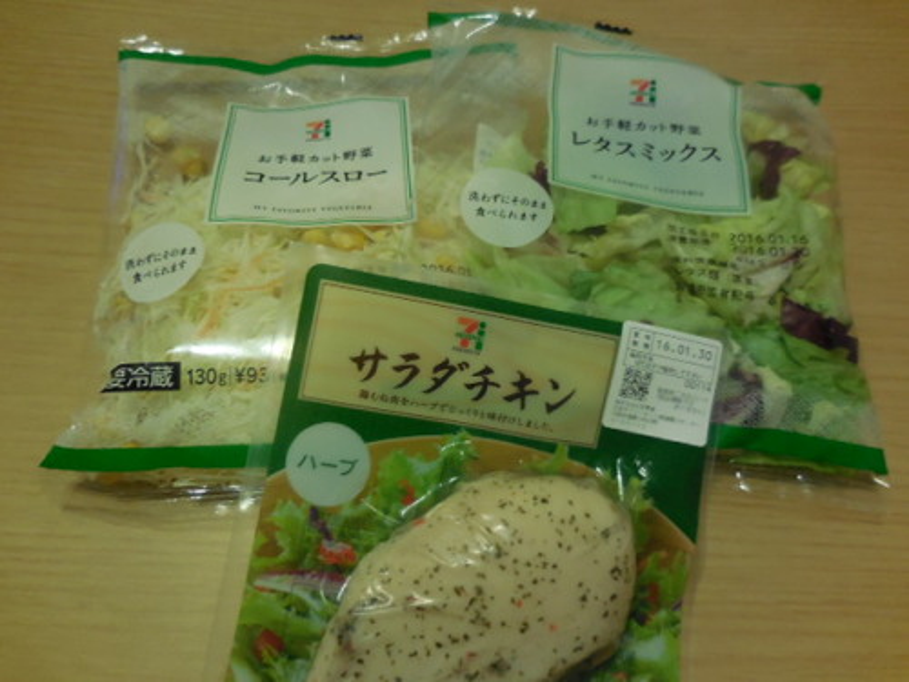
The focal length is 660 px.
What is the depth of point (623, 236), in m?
0.227
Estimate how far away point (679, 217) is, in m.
0.227
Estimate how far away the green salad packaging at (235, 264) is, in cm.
25.6
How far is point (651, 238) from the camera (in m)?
0.227
